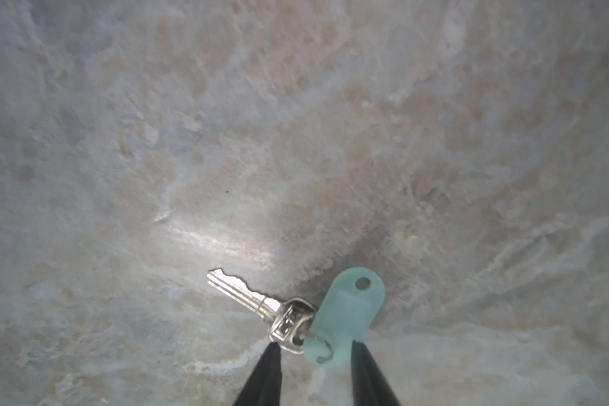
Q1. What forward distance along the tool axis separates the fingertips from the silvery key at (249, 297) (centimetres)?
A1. 1.7 centimetres.

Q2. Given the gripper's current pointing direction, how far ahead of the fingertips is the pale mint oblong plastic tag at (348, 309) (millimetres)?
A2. 12 millimetres.

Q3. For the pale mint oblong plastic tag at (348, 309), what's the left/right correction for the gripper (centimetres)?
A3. Right by 1.1 centimetres.

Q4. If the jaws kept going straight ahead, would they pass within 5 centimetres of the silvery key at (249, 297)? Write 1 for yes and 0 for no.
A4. 1

